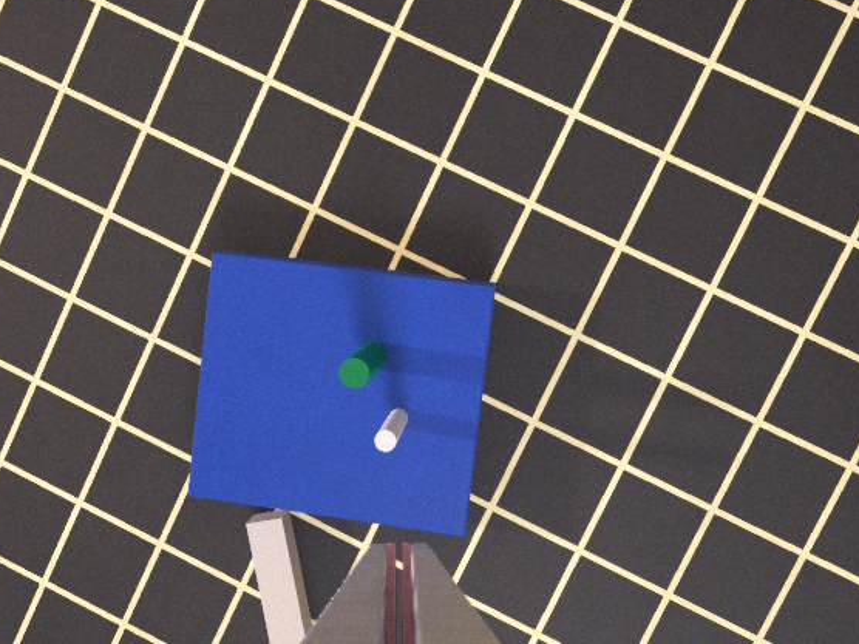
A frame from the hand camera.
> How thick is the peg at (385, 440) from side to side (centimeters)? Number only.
0.6
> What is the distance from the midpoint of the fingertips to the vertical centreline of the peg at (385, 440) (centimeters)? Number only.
1.9
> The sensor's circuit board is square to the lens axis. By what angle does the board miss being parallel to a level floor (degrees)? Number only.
8
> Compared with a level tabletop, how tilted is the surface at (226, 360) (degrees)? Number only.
0
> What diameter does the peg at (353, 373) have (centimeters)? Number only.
0.8
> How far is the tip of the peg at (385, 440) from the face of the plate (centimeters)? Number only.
2.8
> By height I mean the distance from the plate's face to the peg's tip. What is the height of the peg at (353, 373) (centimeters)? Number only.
3.3
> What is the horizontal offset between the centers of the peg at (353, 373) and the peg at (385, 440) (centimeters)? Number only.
2.0
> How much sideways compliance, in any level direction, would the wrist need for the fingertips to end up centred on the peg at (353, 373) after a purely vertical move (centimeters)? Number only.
2.7
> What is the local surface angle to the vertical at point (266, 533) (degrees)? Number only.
90
